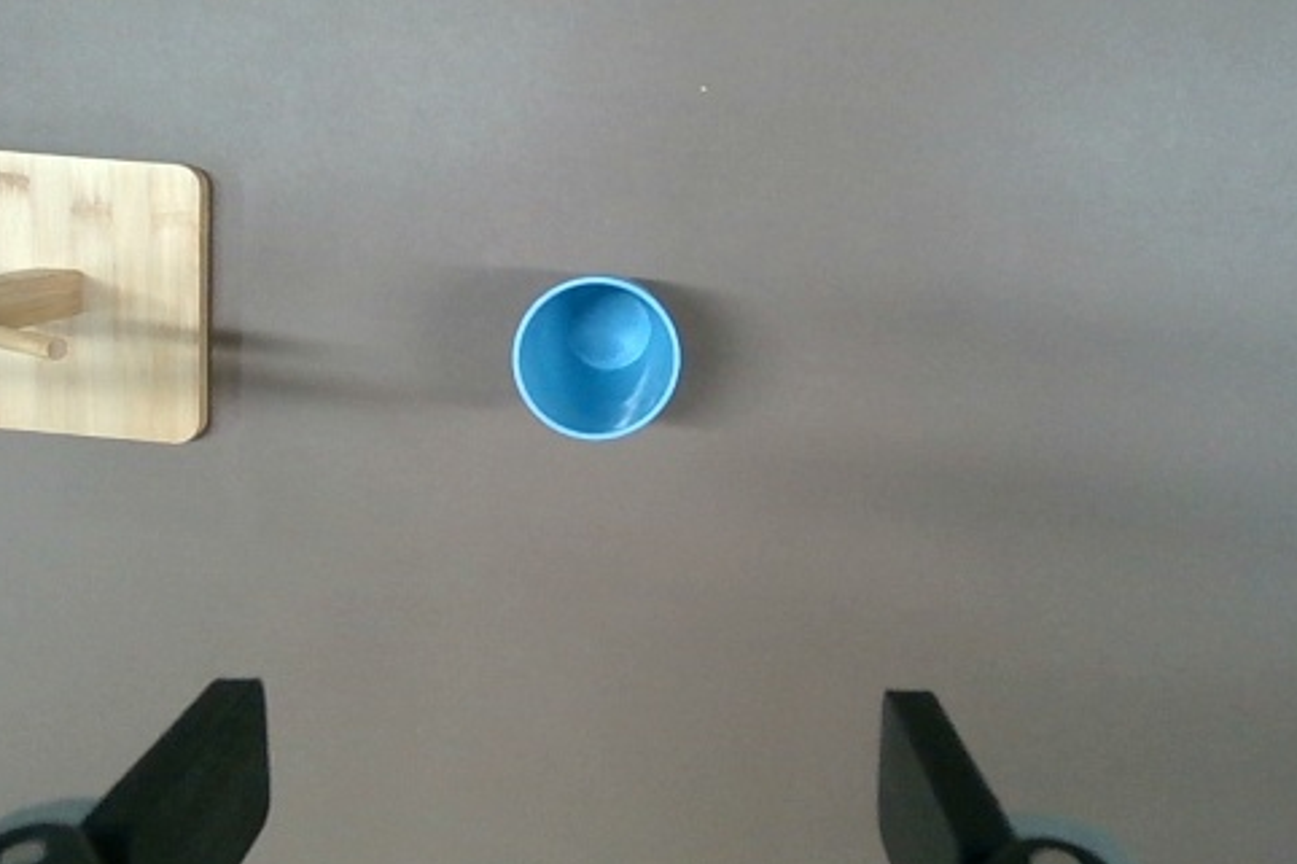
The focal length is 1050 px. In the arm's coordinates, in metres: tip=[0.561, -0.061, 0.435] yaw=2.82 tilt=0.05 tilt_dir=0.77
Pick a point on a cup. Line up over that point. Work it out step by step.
Cup: at (598, 364)
Spot straight below the gripper: (639, 368)
Error right in the picture ≈ -0.023 m
Error up in the picture ≈ 0.001 m
Picture right, in the arm's axes = (cos(yaw), sin(yaw)) = (cos(2.82), sin(2.82)) = (-0.949, 0.316)
Picture up, in the arm's axes = (-sin(yaw), cos(yaw)) = (-0.316, -0.949)
Move = error right × picture right + error up × picture up = -0.023 × (-0.949, 0.316) + 0.001 × (-0.316, -0.949) = (0.022, -0.008) m
Goal = tip + move = (0.561, -0.061) + (0.022, -0.008) = (0.583, -0.069) m
Length of the move = √(0.022² + (-0.008)²) = 0.023 m
Lined up to begin with (within 0.02 m)? 0.023 ≥ 0.02, so no
